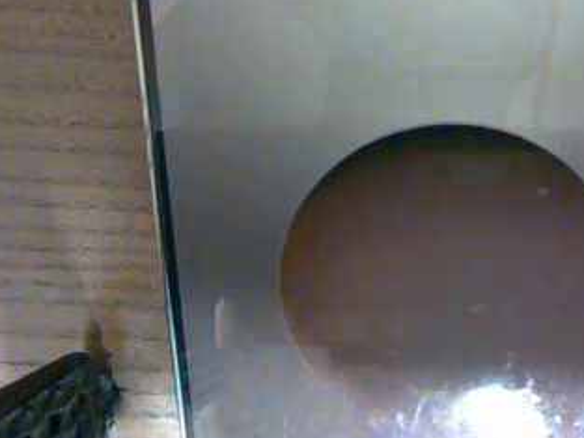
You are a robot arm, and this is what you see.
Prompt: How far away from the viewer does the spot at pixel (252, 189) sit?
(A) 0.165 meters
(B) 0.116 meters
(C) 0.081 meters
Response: (C) 0.081 meters

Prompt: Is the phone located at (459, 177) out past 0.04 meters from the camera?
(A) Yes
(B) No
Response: (A) Yes

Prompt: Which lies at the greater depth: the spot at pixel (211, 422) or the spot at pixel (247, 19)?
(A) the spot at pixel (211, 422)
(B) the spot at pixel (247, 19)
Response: (A) the spot at pixel (211, 422)

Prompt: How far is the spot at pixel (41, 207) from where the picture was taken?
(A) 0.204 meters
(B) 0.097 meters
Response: (B) 0.097 meters

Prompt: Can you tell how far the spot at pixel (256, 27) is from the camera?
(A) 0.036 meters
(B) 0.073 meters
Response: (B) 0.073 meters

